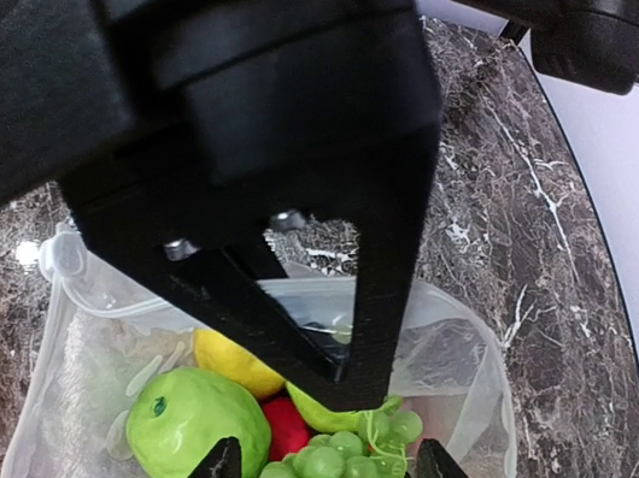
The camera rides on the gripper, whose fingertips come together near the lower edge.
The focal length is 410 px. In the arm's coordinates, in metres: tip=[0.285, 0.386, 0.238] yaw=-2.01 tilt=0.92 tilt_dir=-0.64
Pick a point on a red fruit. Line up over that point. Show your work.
Red fruit: at (288, 426)
Going straight down, the gripper lands at: (270, 445)
Error right in the image ~ 0.012 m
Error up in the image ~ 0.011 m
Image right, in the arm's axes = (cos(yaw), sin(yaw)) = (cos(-2.01), sin(-2.01)) = (-0.425, -0.905)
Image up, in the arm's axes = (-sin(yaw), cos(yaw)) = (0.905, -0.425)
Move = error right * image right + error up * image up = 0.012 * (-0.425, -0.905) + 0.011 * (0.905, -0.425) = (0.005, -0.016) m
Target = tip + move = (0.285, 0.386) + (0.005, -0.016) = (0.290, 0.370) m
Length of the move = sqrt(0.005**2 + (-0.016)**2) = 0.017 m
Lined up before moving (within 0.02 m)? 0.017 < 0.02, so yes
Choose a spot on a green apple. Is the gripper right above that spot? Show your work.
Green apple: at (189, 408)
Going straight down, the gripper lands at: (270, 445)
Error right in the image ~ -0.043 m
Error up in the image ~ 0.017 m
Image right, in the arm's axes = (cos(yaw), sin(yaw)) = (cos(-2.01), sin(-2.01)) = (-0.425, -0.905)
Image up, in the arm's axes = (-sin(yaw), cos(yaw)) = (0.905, -0.425)
Move = error right * image right + error up * image up = -0.043 * (-0.425, -0.905) + 0.017 * (0.905, -0.425) = (0.034, 0.032) m
Target = tip + move = (0.285, 0.386) + (0.034, 0.032) = (0.319, 0.418) m
Length of the move = sqrt(0.034**2 + 0.032**2) = 0.047 m
Lined up (within 0.02 m)? 0.047 >= 0.02, so no
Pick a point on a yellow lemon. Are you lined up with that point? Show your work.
Yellow lemon: at (216, 354)
Going straight down, the gripper lands at: (270, 445)
Error right in the image ~ -0.033 m
Error up in the image ~ 0.052 m
Image right, in the arm's axes = (cos(yaw), sin(yaw)) = (cos(-2.01), sin(-2.01)) = (-0.425, -0.905)
Image up, in the arm's axes = (-sin(yaw), cos(yaw)) = (0.905, -0.425)
Move = error right * image right + error up * image up = -0.033 * (-0.425, -0.905) + 0.052 * (0.905, -0.425) = (0.061, 0.008) m
Target = tip + move = (0.285, 0.386) + (0.061, 0.008) = (0.346, 0.394) m
Length of the move = sqrt(0.061**2 + 0.008**2) = 0.062 m
Lined up (within 0.02 m)? 0.062 >= 0.02, so no
